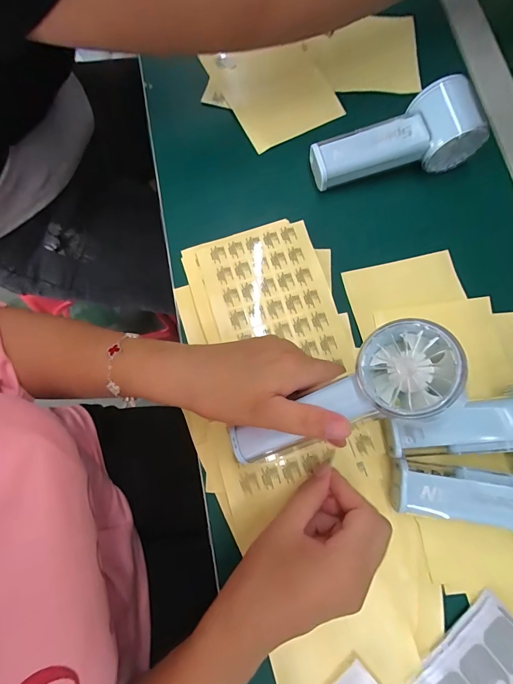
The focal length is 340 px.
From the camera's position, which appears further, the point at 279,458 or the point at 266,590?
the point at 279,458

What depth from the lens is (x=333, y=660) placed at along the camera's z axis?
0.828ft

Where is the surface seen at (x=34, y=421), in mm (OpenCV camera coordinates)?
(-144, 51, 223)

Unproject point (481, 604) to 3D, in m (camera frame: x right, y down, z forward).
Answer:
(0.168, 0.197, 0.257)

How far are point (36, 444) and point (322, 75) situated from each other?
45.1 centimetres

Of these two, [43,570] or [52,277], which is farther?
[52,277]

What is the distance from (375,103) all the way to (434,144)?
3.87 inches

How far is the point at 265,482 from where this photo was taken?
0.885ft

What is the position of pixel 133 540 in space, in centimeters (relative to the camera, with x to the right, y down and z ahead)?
(-12.7, 20.6, 35.6)

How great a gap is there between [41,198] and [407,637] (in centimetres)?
60.6

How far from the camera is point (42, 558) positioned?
0.191m

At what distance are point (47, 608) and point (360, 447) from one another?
22.6cm

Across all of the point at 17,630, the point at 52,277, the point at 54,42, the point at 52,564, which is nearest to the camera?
the point at 17,630

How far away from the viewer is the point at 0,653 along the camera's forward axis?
0.161 m

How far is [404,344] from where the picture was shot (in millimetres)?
194

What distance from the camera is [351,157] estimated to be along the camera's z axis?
0.320m

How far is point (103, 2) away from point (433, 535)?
1.494 feet

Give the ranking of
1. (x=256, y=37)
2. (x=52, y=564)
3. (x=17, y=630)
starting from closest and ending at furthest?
(x=17, y=630), (x=52, y=564), (x=256, y=37)

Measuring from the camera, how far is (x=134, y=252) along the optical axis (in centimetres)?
50.6

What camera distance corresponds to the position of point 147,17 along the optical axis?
25.3cm

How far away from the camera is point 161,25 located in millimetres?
263

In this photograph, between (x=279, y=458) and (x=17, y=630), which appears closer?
(x=17, y=630)

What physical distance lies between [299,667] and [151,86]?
0.550m
